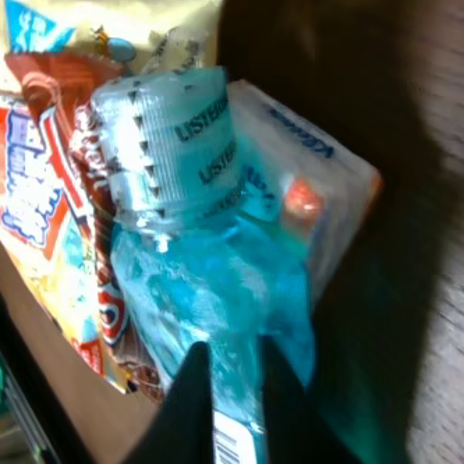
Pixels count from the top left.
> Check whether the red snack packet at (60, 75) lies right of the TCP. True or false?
False.
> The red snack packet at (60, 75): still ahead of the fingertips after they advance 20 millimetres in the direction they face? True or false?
True.
